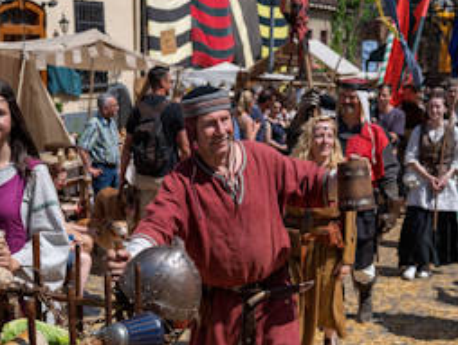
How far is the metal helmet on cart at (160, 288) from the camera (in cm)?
238.5
